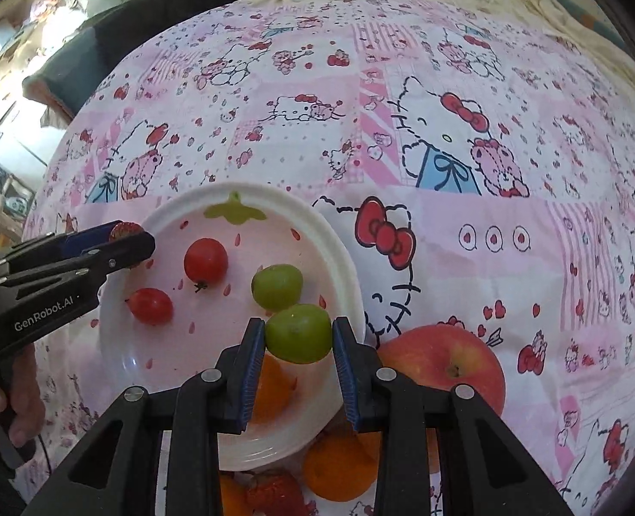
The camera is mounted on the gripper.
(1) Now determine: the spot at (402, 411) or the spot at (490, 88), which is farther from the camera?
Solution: The spot at (490, 88)
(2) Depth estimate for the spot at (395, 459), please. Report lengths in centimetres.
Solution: 4.6 centimetres
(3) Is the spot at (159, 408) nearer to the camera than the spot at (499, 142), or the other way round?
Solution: The spot at (159, 408)
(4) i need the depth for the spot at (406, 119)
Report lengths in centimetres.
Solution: 18.9 centimetres
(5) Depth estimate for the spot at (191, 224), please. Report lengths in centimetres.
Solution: 19.0 centimetres
